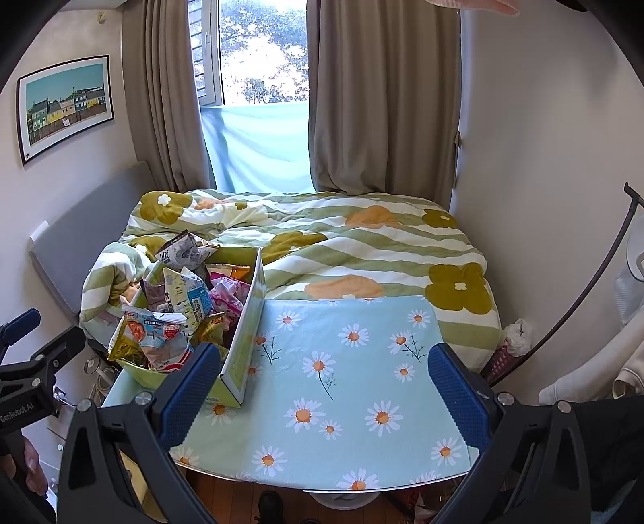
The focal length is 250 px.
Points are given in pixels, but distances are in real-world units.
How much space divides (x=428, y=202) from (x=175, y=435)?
1463 mm

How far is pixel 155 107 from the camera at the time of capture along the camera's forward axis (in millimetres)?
1039

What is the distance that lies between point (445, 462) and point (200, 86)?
2081mm

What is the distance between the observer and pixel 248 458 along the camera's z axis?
28.7cm

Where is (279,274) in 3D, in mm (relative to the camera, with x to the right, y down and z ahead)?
(-145, 0, 823)

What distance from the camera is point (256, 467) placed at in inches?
10.89

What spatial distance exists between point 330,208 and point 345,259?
1.185 feet

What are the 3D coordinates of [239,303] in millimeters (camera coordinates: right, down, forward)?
(-143, 50, 407)

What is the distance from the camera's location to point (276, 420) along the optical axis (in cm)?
34.2

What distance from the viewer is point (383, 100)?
1.091m

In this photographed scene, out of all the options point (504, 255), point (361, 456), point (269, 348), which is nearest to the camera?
point (361, 456)

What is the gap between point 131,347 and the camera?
33.2 cm

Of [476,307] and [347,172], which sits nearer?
[476,307]

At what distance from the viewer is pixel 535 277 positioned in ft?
2.260

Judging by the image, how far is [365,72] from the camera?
1.000 metres

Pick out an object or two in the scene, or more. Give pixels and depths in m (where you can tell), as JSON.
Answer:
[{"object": "yellow-green cardboard box", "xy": [242, 355], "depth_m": 0.370}, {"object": "green-striped flowered duvet", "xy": [362, 238], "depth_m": 0.962}, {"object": "daisy-print cloth", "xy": [346, 363], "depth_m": 0.422}, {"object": "window", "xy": [262, 53]}]

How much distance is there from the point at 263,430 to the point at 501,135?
1.380m

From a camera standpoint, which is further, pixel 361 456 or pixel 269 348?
pixel 269 348
